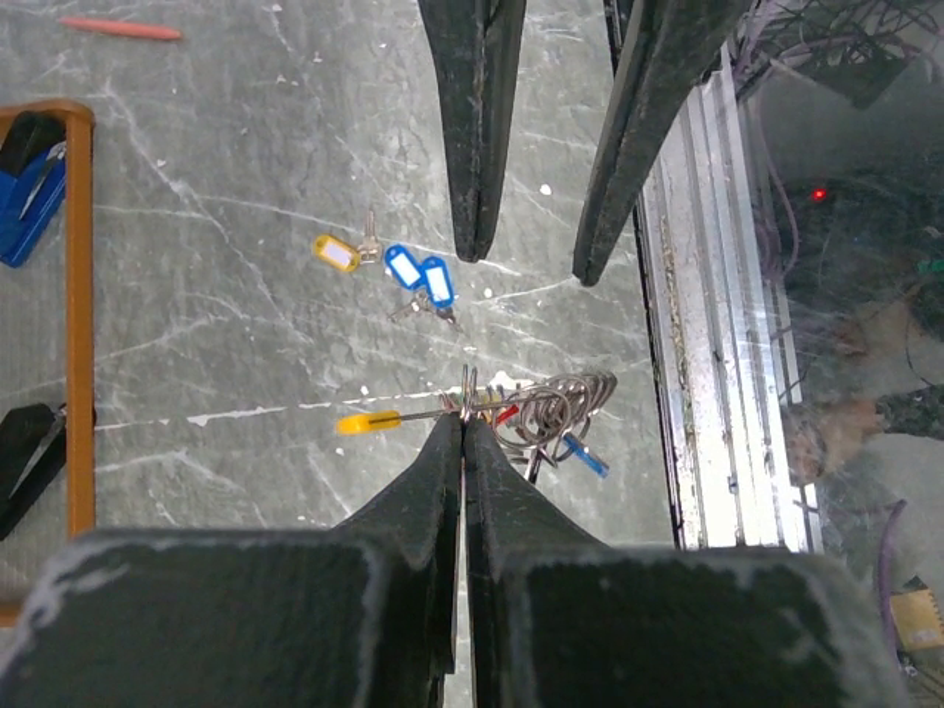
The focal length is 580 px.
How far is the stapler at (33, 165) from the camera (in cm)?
55.9
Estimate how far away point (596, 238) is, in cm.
10.9
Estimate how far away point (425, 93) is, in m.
0.546
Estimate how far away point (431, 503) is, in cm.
8.7
